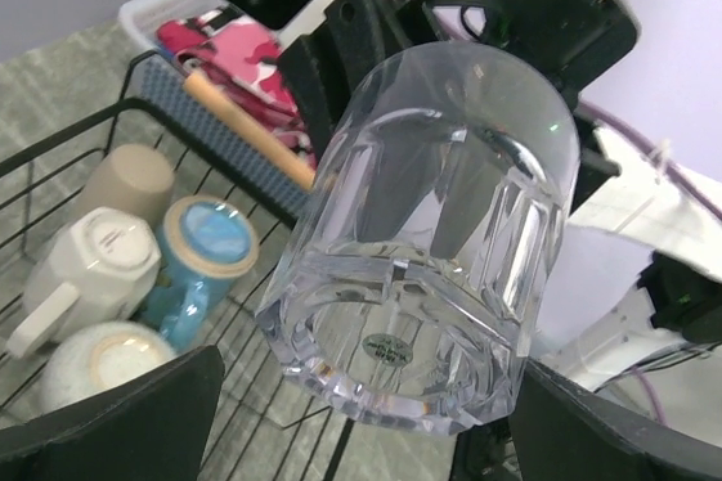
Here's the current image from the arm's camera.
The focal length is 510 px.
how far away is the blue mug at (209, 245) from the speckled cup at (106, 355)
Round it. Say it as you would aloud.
five inches
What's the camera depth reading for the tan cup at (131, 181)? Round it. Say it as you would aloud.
sixteen inches
